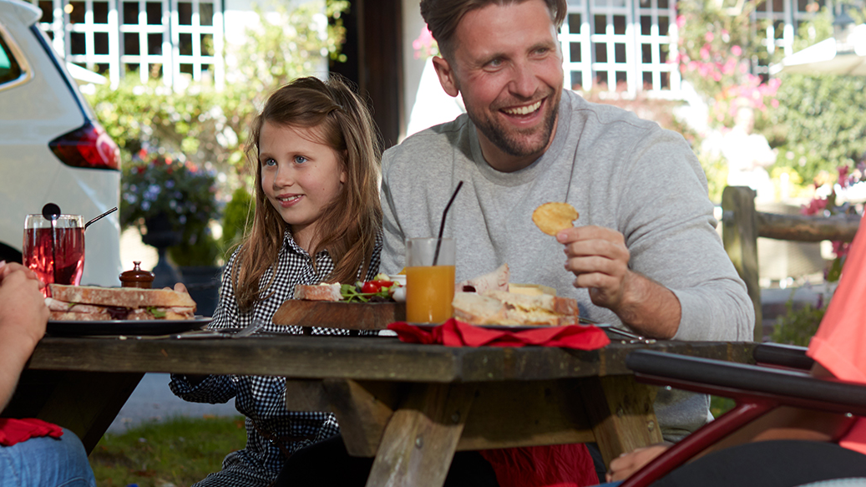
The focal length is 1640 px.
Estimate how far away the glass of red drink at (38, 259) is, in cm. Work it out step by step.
Opposite edges: (42, 216), (42, 294)
Real size ≈ 14.9 cm
Apparent size = 294 - 216 = 78 px
Distance = focal length · real size / apparent size = 1640 · 14.9 / 78 = 313.3 cm
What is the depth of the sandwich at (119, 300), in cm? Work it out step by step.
Opposite edges: (45, 302), (194, 302)
Real size ≈ 26.8 cm
Apparent size = 194 - 45 = 149 px
Distance = focal length · real size / apparent size = 1640 · 26.8 / 149 = 295.0 cm
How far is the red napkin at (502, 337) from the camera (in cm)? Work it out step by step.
Opposite edges: (393, 330), (607, 336)
Real size ≈ 32.1 cm
Apparent size = √((607 - 393)² + (336 - 330)²) = 214 px
Distance = focal length · real size / apparent size = 1640 · 32.1 / 214 = 246.0 cm
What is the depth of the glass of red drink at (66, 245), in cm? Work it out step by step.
Opposite edges: (68, 215), (68, 284)
Real size ≈ 13.4 cm
Apparent size = 284 - 215 = 69 px
Distance = focal length · real size / apparent size = 1640 · 13.4 / 69 = 318.5 cm
